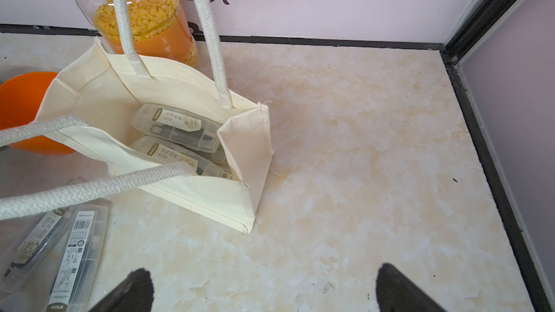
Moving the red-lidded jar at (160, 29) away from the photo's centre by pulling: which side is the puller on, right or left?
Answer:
left
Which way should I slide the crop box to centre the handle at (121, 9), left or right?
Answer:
left
